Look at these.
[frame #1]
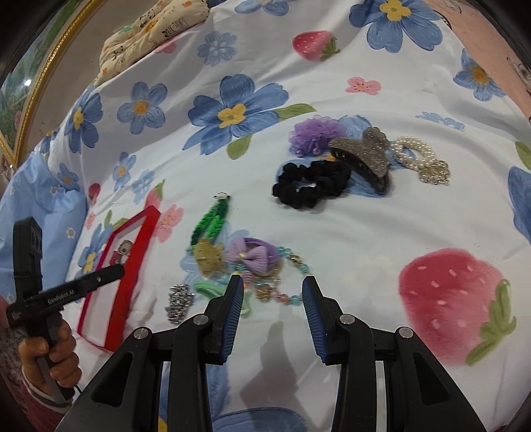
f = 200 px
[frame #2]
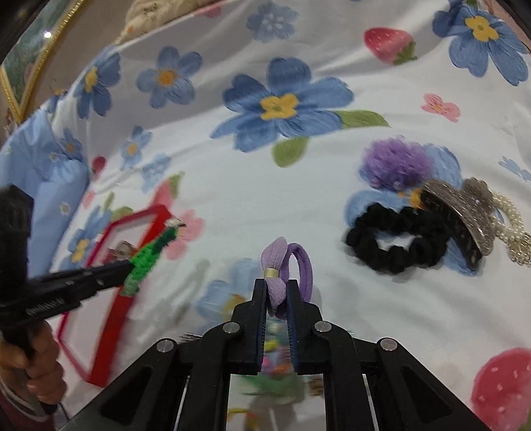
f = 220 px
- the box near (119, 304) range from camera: 20.8 cm
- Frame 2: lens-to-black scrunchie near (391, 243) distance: 15.1 cm
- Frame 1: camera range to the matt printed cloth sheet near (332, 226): 18.9 cm
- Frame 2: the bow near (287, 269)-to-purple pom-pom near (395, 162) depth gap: 5.4 cm
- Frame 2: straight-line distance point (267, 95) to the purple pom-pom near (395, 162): 32.7 cm
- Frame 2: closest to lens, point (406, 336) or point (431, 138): point (406, 336)
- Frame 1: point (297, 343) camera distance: 13.4 cm
